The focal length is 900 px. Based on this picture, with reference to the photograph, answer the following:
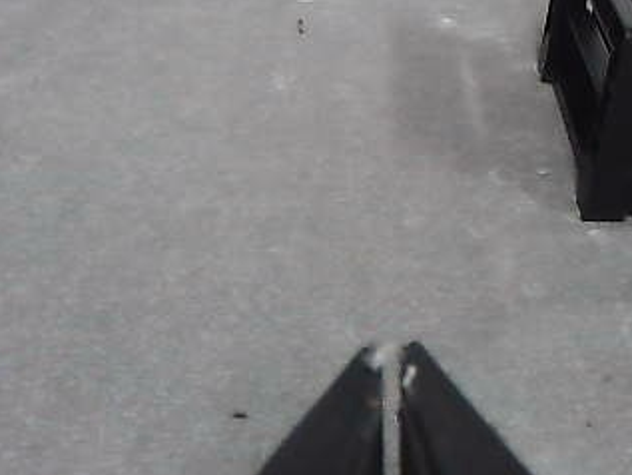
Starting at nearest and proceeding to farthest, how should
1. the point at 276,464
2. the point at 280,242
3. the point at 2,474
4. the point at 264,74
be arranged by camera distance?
the point at 276,464
the point at 2,474
the point at 280,242
the point at 264,74

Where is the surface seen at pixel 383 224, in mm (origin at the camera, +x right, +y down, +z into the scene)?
(25, -5, 334)

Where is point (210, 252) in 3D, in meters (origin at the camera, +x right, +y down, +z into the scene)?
(-0.037, 0.005, 0.321)

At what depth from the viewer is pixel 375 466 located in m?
0.106

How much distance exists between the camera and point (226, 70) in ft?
1.384

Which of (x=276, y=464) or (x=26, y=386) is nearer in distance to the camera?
(x=276, y=464)

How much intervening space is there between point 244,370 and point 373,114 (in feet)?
0.508

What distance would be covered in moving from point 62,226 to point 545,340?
172 millimetres

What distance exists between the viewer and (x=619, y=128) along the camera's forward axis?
0.315 metres

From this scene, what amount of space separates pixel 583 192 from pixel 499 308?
0.068m

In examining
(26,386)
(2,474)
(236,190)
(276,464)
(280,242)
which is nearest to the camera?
(276,464)

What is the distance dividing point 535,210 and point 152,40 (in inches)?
8.32

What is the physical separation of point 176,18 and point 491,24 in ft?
0.537

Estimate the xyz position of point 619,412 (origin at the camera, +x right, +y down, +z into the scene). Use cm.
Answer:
(8.9, 5.1, 26.6)

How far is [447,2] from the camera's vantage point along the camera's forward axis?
1.591 feet

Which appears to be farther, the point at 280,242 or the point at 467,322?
the point at 280,242

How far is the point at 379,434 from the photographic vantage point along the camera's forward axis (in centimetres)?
10.6

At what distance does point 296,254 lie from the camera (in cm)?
32.0

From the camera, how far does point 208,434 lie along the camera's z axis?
26.1 centimetres

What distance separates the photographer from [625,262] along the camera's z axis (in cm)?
31.7

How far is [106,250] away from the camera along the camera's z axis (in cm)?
32.2

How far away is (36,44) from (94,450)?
0.245 metres

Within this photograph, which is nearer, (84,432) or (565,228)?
(84,432)
